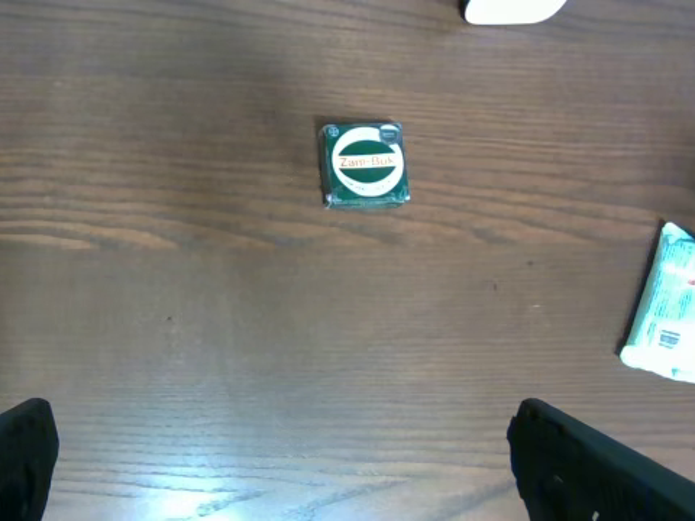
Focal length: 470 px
In this picture, the pale green packet is left of the gripper or right?

right

How far forward must the end effector still travel before its fingertips come level with the pale green packet (mm)?

233 mm

